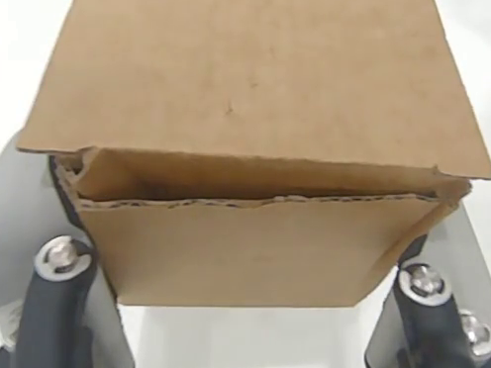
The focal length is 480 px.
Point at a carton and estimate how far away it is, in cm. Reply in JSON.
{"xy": [253, 111], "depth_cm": 8.4}
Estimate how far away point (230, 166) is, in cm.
8.1
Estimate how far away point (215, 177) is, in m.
0.084
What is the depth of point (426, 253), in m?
0.099
